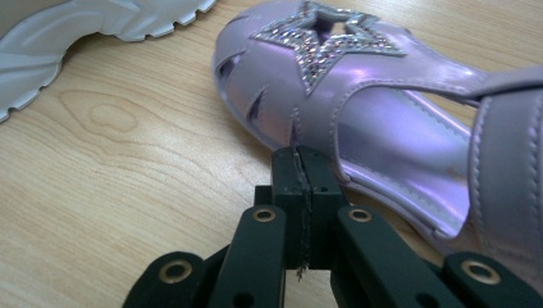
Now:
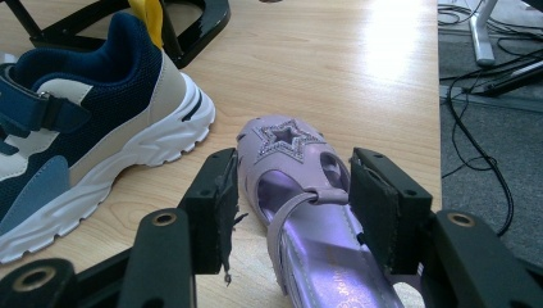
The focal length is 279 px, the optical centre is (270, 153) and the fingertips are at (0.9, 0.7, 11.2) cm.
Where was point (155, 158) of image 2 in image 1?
[132, 27]
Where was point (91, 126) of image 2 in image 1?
out of view
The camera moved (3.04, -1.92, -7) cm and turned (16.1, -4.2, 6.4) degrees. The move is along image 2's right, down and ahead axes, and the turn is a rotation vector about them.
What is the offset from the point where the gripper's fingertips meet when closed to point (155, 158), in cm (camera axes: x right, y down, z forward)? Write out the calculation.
In image 1: (132, 27)
Lens distortion: small
Corrected for the turn = (132, 27) rotated by (-16.1, 4.2, -6.4) degrees = (158, 128)
Shift in y = 128 − 158 = -30 px
Pixels from centre = 128 − 153 = -25 px
Depth = (focal length × move down − pixels from centre × move ahead) ÷ shift = (279 × (-1.92) − (-25) × (-7)) ÷ (-30) = (-535.68 − 175) ÷ (-30) = -710.68 ÷ (-30) = 23.7 cm
Right of the camera = (x − centre x) × depth ÷ focal length = (155 − 270) × 23.7 ÷ 279 = -9.8 cm
Down from the camera = (y − centre y) × depth ÷ focal length = (158 − 153) × 23.7 ÷ 279 = 0.4 cm
Offset = (right, down, depth) − fingertips = (-9.8, 0.4, 23.7) − (0.9, 0.7, 11.2) = (-10.7, -0.3, 12.5) cm
Is that point where the fingertips would close? no
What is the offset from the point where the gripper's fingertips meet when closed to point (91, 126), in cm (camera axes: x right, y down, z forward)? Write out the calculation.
In image 1: out of view, so can't triangulate
Depth ≈ 18.5 cm
Right of the camera = (x − centre x) × depth ÷ focal length = (91 − 270) × 18.5 ÷ 279 = -11.9 cm
Down from the camera = (y − centre y) × depth ÷ focal length = (126 − 153) × 18.5 ÷ 279 = -1.8 cm
Offset = (right, down, depth) − fingertips = (-11.9, -1.8, 18.5) − (0.9, 0.7, 11.2) = (-12.8, -2.5, 7.3) cm
Is that point where the fingertips would close? no
